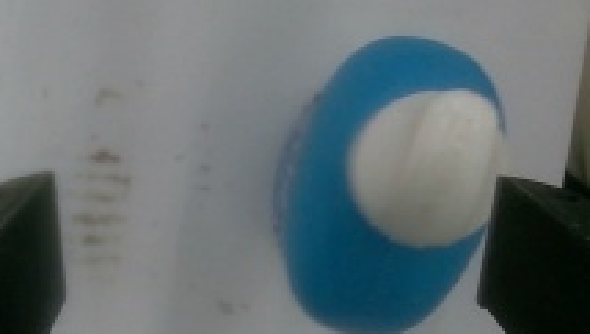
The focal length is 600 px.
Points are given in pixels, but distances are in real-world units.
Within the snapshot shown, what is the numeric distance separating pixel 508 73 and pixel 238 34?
0.140m

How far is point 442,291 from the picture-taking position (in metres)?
0.162

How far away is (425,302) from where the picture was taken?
163 millimetres

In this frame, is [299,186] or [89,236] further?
[89,236]

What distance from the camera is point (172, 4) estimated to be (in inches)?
12.36

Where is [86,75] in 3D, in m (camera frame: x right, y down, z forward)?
(-0.112, -0.049, 0.311)

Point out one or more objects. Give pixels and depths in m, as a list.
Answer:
- bottle (343, 238): 0.149 m

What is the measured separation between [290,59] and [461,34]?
8.8cm

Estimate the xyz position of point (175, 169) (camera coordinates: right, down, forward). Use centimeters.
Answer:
(-6.4, 0.1, 31.4)

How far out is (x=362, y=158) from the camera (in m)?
0.133

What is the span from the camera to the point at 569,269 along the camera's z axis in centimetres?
8.7

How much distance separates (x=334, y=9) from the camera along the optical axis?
0.319 meters

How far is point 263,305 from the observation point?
1.041 ft

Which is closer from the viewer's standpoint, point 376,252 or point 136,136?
point 376,252

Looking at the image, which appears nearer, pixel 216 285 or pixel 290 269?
pixel 290 269

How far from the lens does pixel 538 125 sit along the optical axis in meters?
0.327

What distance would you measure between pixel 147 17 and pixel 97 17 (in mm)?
27
